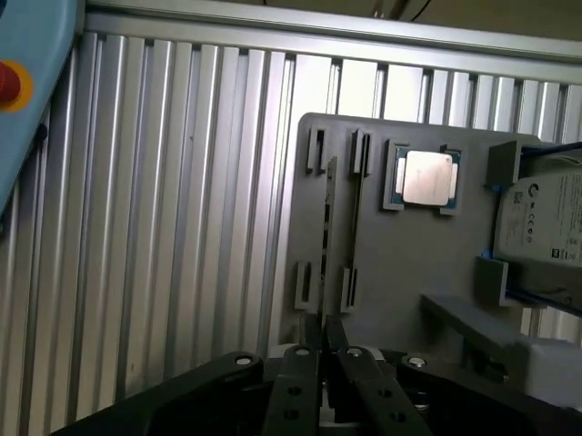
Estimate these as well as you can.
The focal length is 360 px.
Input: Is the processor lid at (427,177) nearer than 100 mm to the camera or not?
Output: Nope.
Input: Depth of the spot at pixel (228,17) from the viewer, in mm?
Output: Approximately 298 mm.
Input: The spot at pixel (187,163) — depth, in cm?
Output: Approximately 30.6 cm.
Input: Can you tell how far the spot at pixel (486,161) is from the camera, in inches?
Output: Approximately 11.8 in.
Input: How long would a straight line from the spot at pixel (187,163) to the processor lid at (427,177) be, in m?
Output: Approximately 0.199 m.
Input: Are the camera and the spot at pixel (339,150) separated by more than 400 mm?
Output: Nope.
